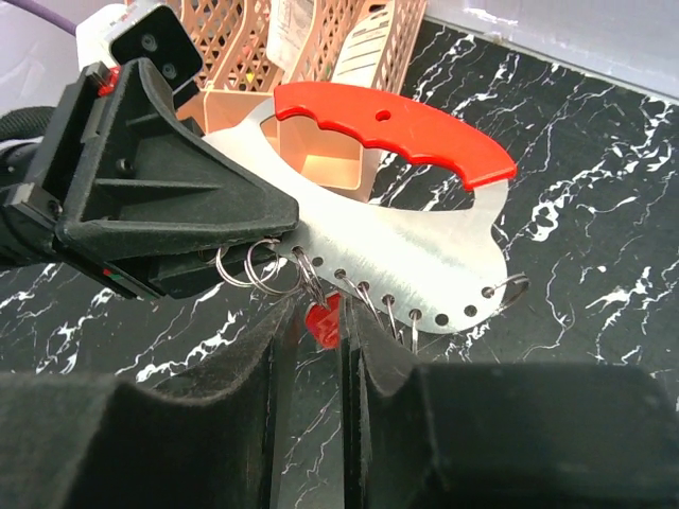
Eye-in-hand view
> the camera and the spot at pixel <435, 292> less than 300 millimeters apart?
yes
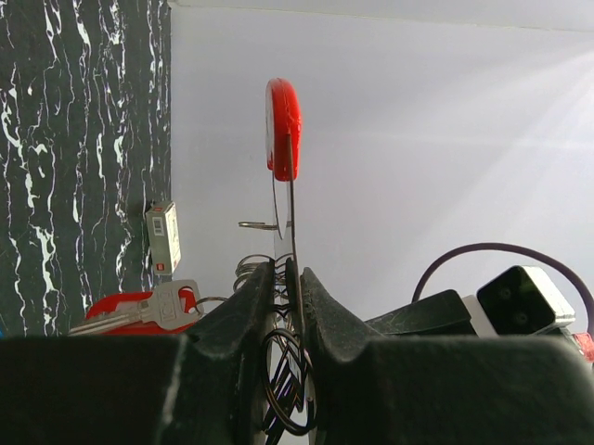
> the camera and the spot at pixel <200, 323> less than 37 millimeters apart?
no
